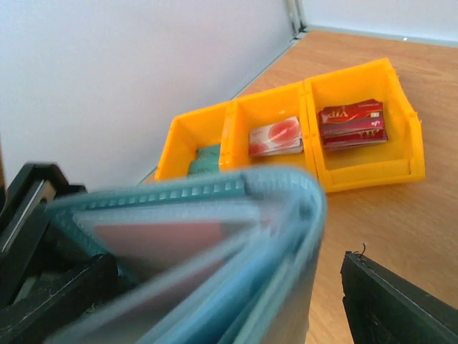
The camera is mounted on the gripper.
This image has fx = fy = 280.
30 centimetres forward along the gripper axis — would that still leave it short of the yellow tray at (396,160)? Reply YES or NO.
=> NO
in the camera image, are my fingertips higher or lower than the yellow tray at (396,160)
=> lower
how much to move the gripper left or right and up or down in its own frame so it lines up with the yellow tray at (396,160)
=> 20.0 centimetres right, then 6.4 centimetres down
